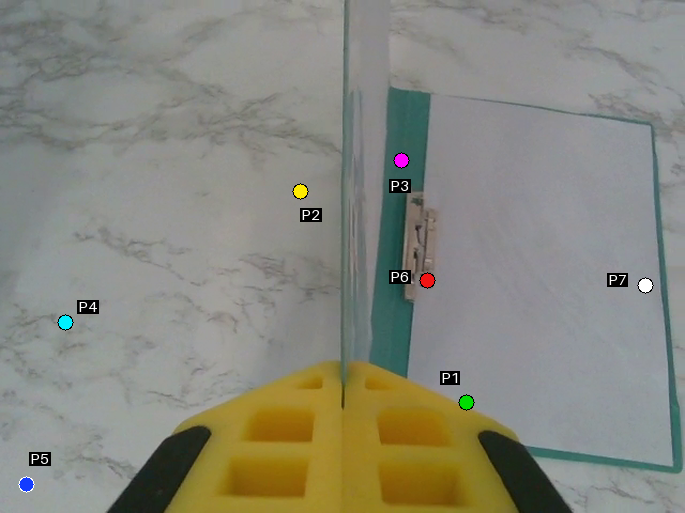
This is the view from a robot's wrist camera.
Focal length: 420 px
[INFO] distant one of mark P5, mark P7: Mark P7
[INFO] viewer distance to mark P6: 34.6 centimeters
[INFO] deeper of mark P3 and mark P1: Mark P3
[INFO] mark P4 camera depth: 32.7 centimeters
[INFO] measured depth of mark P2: 36.4 centimeters
